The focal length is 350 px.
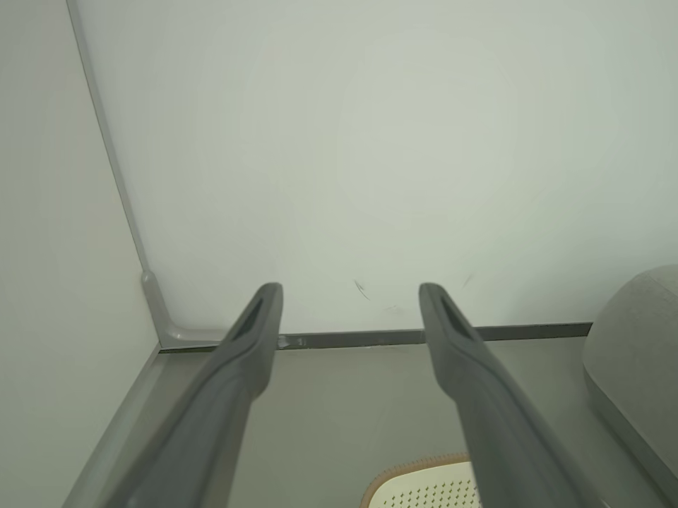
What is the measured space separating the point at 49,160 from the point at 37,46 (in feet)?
0.567

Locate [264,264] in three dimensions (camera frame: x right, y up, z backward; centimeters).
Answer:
(-17.4, -2.6, -82.5)

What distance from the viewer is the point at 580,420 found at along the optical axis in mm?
679

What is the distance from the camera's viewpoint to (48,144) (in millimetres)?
541

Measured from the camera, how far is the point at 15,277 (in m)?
0.481

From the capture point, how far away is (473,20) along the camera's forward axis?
0.597 m

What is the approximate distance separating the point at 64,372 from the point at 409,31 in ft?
2.723

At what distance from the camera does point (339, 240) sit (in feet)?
2.620

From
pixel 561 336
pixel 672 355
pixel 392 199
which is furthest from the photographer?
pixel 561 336

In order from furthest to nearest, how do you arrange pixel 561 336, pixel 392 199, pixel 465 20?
pixel 561 336 → pixel 392 199 → pixel 465 20

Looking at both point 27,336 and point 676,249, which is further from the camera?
point 676,249

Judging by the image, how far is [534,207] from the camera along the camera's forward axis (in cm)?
76.2

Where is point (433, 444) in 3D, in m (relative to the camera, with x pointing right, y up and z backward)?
(0.184, -0.372, -0.663)

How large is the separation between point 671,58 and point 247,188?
0.915 m

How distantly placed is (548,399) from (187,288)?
34.19 inches

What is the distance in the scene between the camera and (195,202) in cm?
75.6

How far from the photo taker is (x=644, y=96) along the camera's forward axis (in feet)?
2.127

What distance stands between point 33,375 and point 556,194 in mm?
1018

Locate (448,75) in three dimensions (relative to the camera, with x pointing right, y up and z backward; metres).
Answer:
(0.212, 0.348, -0.642)

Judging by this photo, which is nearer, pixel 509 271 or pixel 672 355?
pixel 672 355

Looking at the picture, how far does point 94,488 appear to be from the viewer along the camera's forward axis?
2.010 ft

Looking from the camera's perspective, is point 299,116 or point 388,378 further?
point 388,378

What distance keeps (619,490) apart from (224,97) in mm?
1014
